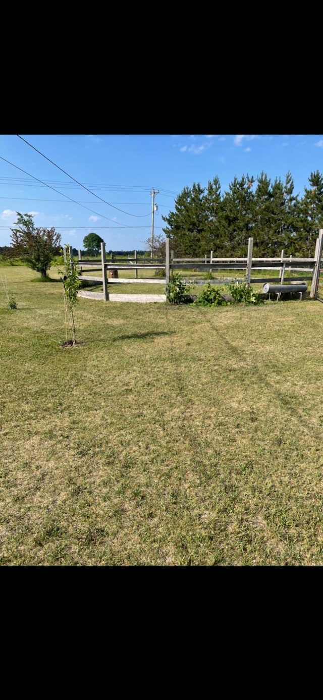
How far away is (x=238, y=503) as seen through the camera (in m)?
2.09

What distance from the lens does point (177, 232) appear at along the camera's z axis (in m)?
35.7

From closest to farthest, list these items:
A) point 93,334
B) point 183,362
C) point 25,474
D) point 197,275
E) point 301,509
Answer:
point 301,509, point 25,474, point 183,362, point 93,334, point 197,275

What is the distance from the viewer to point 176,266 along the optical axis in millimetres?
9461

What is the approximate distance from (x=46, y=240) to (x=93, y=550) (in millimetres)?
19856

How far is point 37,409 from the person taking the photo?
3.42 meters

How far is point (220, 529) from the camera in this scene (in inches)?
74.4

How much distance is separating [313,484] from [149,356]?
333 centimetres

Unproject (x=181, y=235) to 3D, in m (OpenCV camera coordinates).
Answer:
(2.30, -12.85, 35.12)

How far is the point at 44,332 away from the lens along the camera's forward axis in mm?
6785

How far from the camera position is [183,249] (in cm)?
3400

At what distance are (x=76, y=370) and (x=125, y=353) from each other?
3.30 feet

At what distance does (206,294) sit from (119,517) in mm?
8380

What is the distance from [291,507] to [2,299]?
12.1m

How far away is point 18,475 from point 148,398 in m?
1.63

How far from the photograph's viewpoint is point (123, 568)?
1563mm

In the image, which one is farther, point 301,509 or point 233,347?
point 233,347

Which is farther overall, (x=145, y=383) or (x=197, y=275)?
(x=197, y=275)

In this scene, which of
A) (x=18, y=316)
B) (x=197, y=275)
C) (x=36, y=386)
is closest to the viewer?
(x=36, y=386)

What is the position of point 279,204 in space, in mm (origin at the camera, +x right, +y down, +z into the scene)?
(10731, -13180, 28281)

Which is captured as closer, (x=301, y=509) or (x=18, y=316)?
(x=301, y=509)

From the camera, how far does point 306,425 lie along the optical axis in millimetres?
3047

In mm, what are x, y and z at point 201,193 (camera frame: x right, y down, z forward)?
(4291, -16945, 33781)
